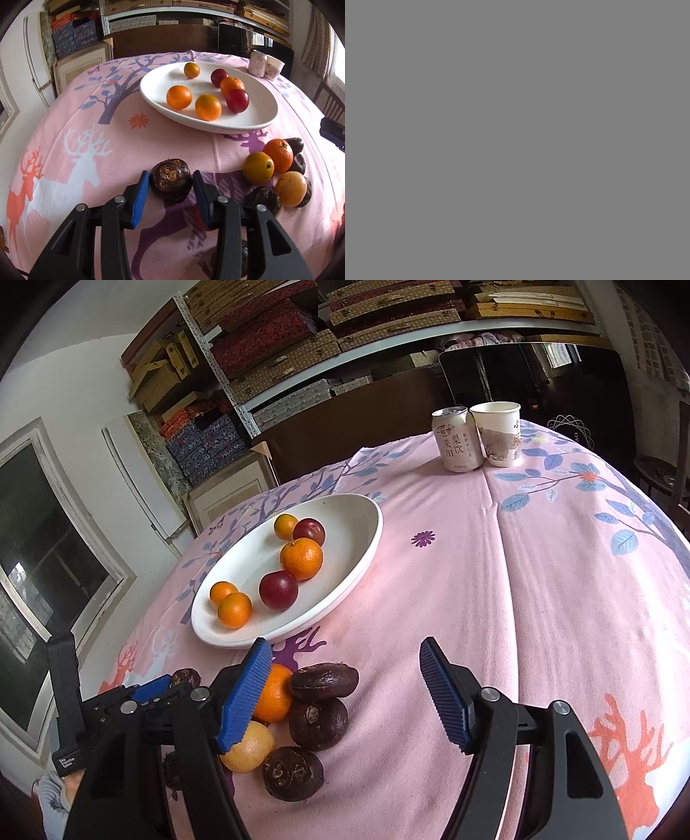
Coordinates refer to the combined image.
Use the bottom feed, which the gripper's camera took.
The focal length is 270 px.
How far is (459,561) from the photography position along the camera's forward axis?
0.729 ft

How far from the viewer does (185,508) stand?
139.2cm

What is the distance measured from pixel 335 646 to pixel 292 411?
119.6cm

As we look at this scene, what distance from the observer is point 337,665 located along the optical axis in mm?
168

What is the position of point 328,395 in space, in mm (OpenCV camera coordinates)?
(-83, -795, 995)

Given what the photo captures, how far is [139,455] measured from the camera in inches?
41.85

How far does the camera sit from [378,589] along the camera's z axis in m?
0.241

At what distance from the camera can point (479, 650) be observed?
156mm

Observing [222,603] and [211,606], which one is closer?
[222,603]

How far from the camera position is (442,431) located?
30.8cm

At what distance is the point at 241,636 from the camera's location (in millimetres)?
251

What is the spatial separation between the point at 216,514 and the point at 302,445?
2.034 ft

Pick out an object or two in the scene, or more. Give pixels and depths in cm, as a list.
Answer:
- pink patterned tablecloth (538,581): 16.5 cm
- paper cup (498,433): 26.9 cm
- drink can (456,440): 30.4 cm

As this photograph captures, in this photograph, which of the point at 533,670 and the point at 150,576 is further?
the point at 150,576

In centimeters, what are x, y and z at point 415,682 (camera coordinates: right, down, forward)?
(4.5, 7.2, 16.2)

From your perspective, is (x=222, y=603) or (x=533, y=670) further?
(x=222, y=603)

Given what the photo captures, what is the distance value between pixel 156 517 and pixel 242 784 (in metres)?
1.540

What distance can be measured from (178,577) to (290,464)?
33.72 inches
